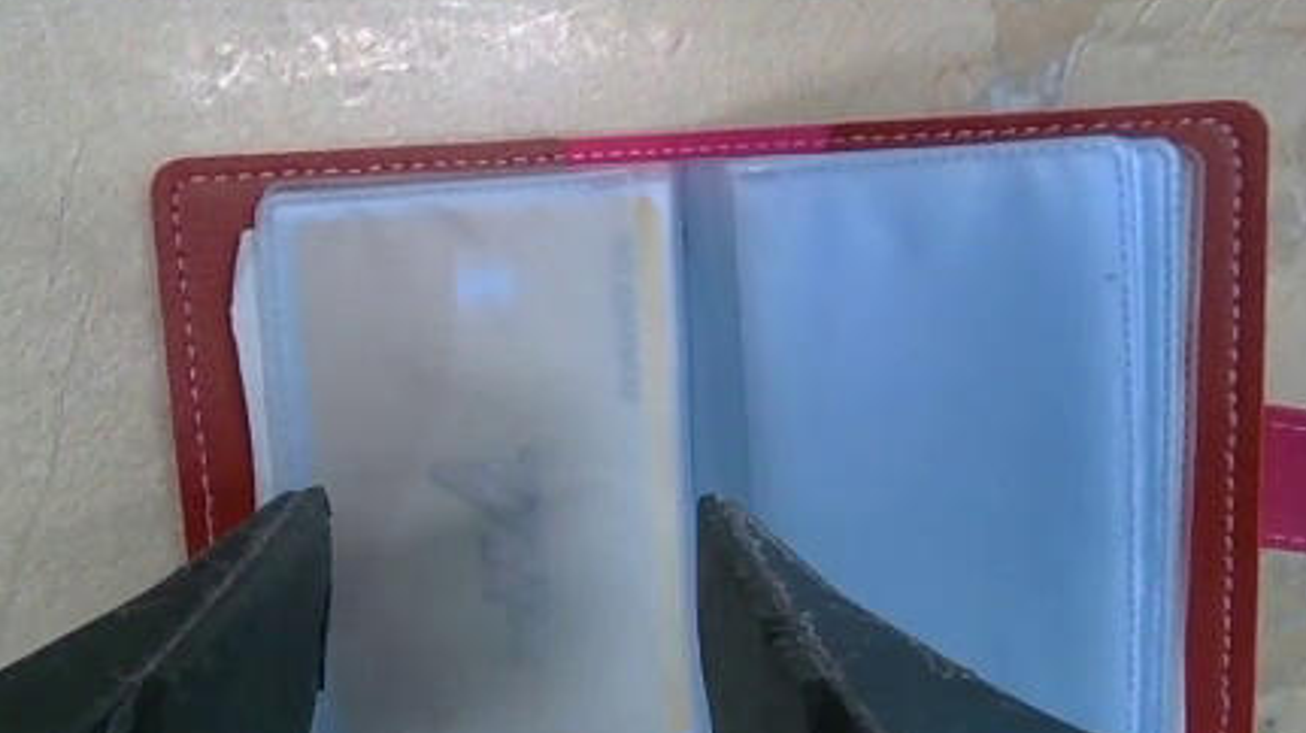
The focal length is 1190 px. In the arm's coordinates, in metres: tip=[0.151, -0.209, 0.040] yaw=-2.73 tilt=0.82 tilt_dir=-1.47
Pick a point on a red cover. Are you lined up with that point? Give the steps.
Red cover: at (201, 195)
Where the gripper would land if it went straight down: (467, 489)
Error right in the image ~ -0.035 m
Error up in the image ~ 0.042 m
Image right, in the arm's axes = (cos(yaw), sin(yaw)) = (cos(-2.73), sin(-2.73)) = (-0.916, -0.400)
Image up, in the arm's axes = (-sin(yaw), cos(yaw)) = (0.400, -0.916)
Move = error right * image right + error up * image up = -0.035 * (-0.916, -0.400) + 0.042 * (0.400, -0.916) = (0.049, -0.024) m
Target = tip + move = (0.151, -0.209) + (0.049, -0.024) = (0.200, -0.233) m
Distance to move = sqrt(0.049**2 + (-0.024)**2) = 0.055 m
Lined up (within 0.02 m)? 0.055 >= 0.02, so no
